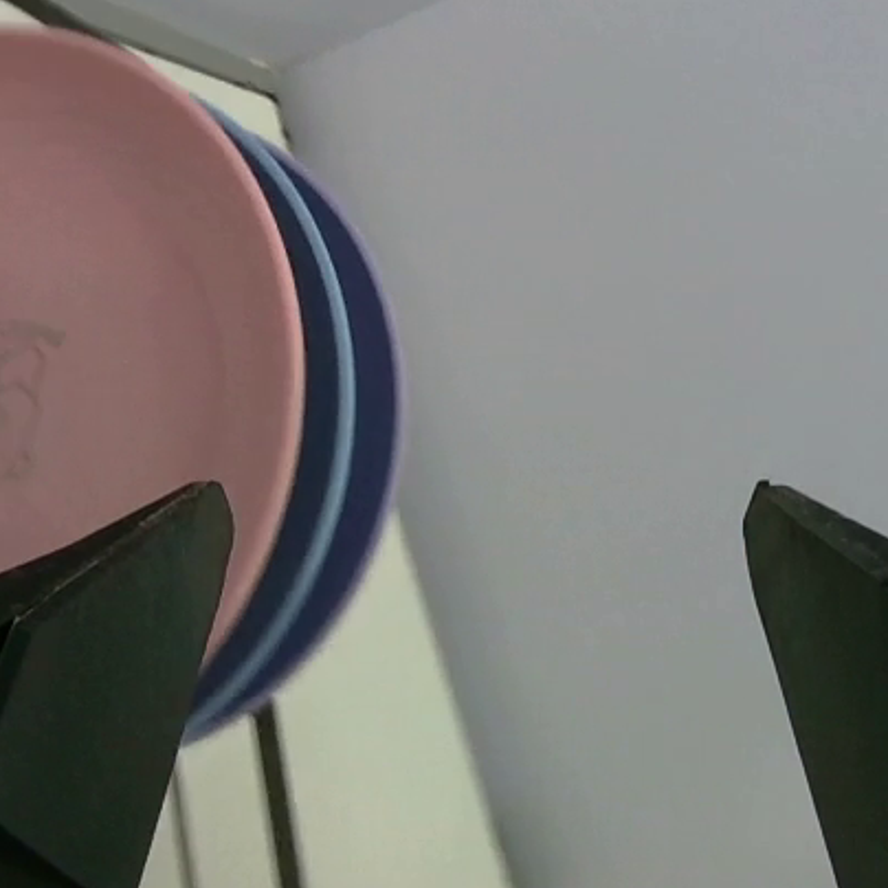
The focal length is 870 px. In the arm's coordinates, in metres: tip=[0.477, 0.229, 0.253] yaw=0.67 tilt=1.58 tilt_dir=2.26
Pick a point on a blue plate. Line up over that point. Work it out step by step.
Blue plate: pixel (260, 631)
Spot straight below the gripper: left of the image
Error right in the image ~ 0.046 m
Error up in the image ~ 0.011 m
Image right, in the arm's axes = (cos(yaw), sin(yaw)) = (cos(0.67), sin(0.67)) = (0.784, 0.621)
Image up, in the arm's axes = (-sin(yaw), cos(yaw)) = (-0.621, 0.784)
Move = error right * image right + error up * image up = 0.046 * (0.784, 0.621) + 0.011 * (-0.621, 0.784) = (0.029, 0.037) m
Goal = tip + move = (0.477, 0.229) + (0.029, 0.037) = (0.506, 0.266) m
Distance to move = sqrt(0.029**2 + 0.037**2) = 0.047 m
Lined up before the move (within 0.02 m)? 0.047 >= 0.02, so no
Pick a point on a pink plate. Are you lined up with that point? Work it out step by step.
Pink plate: pixel (84, 348)
Spot straight below the gripper: left of the image
Error right in the image ~ -0.011 m (measured parallel to the ground, though from here the point appears right of the landing spot)
Error up in the image ~ 0.069 m
Image right, in the arm's axes = (cos(yaw), sin(yaw)) = (cos(0.67), sin(0.67)) = (0.784, 0.621)
Image up, in the arm's axes = (-sin(yaw), cos(yaw)) = (-0.621, 0.784)
Move = error right * image right + error up * image up = -0.011 * (0.784, 0.621) + 0.069 * (-0.621, 0.784) = (-0.051, 0.047) m
Goal = tip + move = (0.477, 0.229) + (-0.051, 0.047) = (0.426, 0.276) m
Distance to move = sqrt((-0.051)**2 + 0.047**2) = 0.069 m
Lined up (within 0.02 m)? 0.069 >= 0.02, so no
